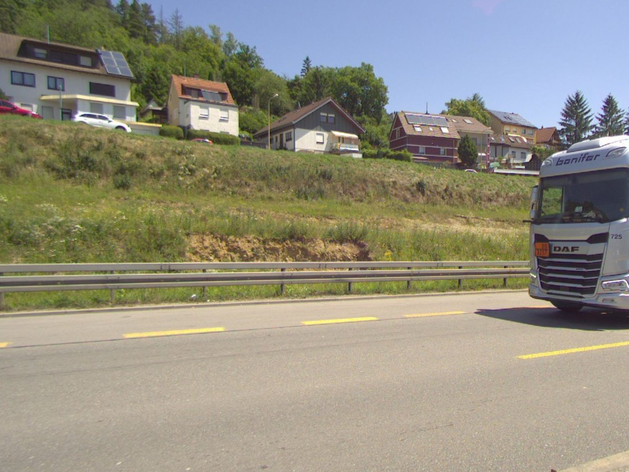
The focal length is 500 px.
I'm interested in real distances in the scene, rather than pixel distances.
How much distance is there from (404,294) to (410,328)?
17.0 feet

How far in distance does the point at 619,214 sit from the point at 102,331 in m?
9.56

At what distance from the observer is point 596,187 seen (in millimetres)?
11609

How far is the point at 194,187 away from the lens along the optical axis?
35830 millimetres

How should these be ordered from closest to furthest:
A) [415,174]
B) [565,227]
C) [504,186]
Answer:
[565,227], [415,174], [504,186]

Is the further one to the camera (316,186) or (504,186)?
(504,186)

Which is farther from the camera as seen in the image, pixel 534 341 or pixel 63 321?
pixel 63 321

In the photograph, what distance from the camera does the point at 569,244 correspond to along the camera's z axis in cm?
1026

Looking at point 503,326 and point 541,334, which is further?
point 503,326

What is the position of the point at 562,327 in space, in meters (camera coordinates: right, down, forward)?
(4.40, 1.55, 8.38)

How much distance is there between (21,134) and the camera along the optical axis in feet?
109

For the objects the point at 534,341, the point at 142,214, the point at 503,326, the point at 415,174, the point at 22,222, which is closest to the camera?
the point at 534,341

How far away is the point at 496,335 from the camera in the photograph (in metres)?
7.71

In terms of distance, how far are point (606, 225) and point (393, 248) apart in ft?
33.9

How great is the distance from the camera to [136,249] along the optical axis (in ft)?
52.5

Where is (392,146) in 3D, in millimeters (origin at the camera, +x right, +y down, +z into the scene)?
(12262, -13410, 77335)

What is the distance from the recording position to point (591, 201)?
451 inches

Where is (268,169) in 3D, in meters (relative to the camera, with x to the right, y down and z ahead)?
(-3.58, -5.18, 41.26)

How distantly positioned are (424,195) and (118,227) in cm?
3609

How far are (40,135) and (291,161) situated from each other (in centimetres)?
1774

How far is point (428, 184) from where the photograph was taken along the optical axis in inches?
1973

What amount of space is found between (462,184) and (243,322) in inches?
1891

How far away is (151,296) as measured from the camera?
11.7m
